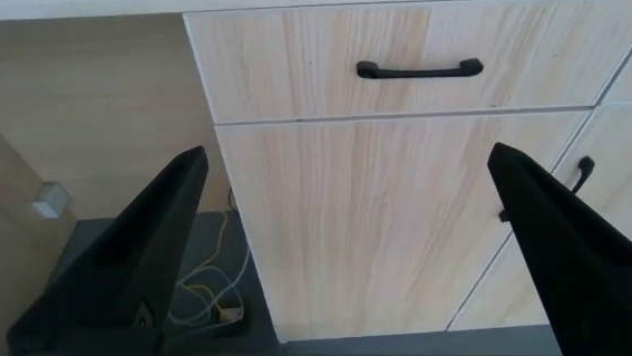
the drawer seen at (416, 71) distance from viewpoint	37.3cm
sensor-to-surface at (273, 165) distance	49.2cm
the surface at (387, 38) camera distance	34.9cm
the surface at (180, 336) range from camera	106.3cm
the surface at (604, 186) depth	64.3cm
